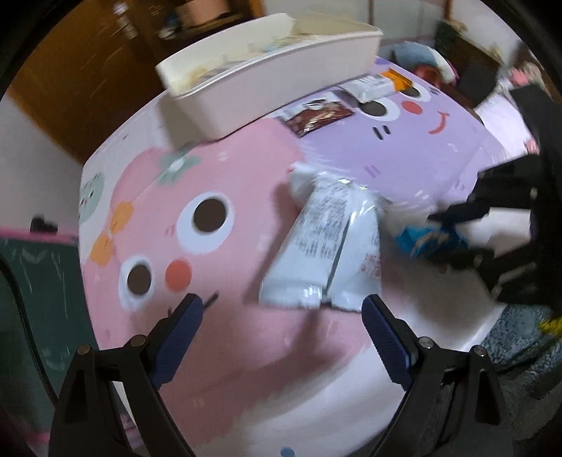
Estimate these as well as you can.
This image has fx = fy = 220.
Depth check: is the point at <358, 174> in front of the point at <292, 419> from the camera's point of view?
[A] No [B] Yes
A
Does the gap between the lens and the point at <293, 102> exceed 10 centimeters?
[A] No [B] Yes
B
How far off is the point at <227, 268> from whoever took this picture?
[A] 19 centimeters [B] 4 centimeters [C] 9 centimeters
A
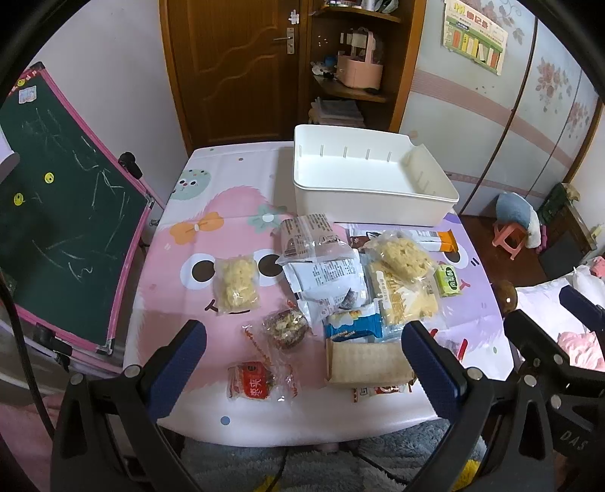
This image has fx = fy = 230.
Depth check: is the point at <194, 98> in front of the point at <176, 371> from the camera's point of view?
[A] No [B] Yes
A
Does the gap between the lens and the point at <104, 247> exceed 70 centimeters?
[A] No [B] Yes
A
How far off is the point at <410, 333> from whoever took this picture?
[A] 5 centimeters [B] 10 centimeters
B
